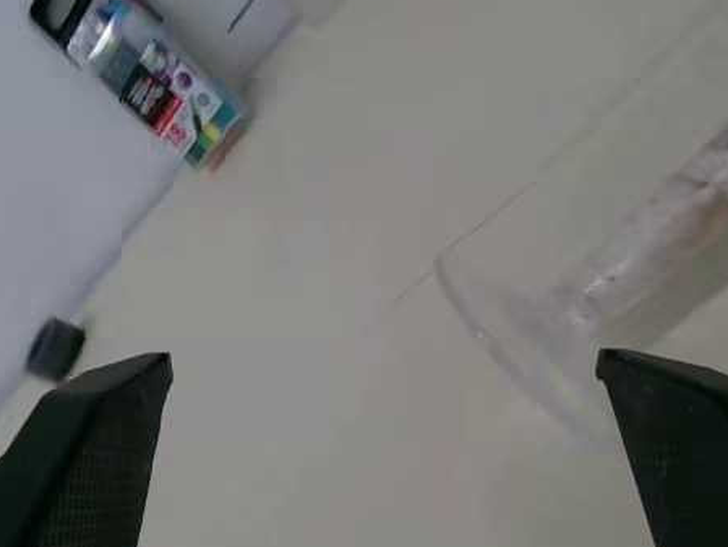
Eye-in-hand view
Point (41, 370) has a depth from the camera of 61 centimeters.
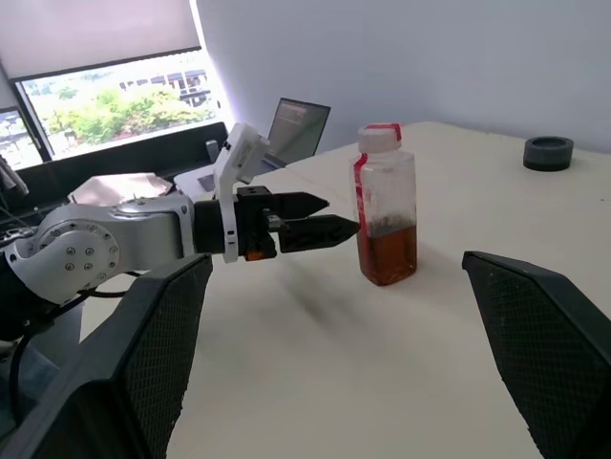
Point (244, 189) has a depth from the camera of 35 centimeters.
